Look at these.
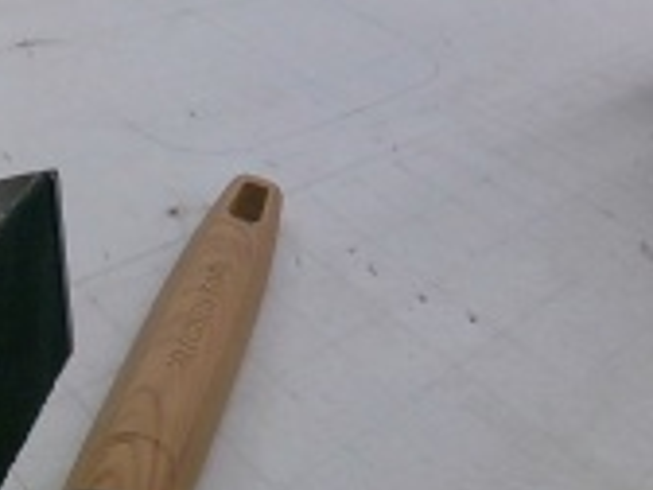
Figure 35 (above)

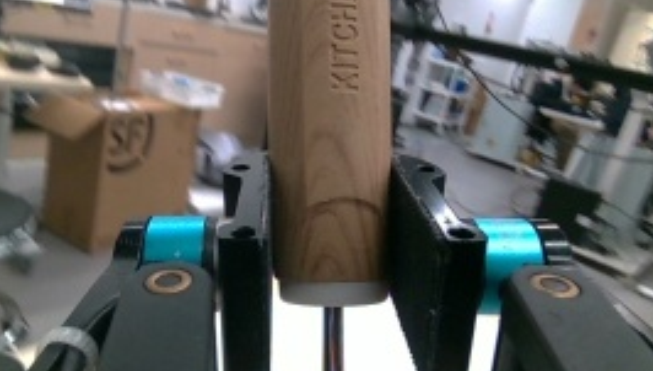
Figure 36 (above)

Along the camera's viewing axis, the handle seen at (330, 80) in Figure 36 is 8.6 centimetres out.
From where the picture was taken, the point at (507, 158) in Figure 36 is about 522.2 centimetres away.
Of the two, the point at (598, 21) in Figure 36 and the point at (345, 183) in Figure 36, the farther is the point at (598, 21) in Figure 36.
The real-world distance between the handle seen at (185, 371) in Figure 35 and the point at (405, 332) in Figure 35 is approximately 6.8 centimetres.
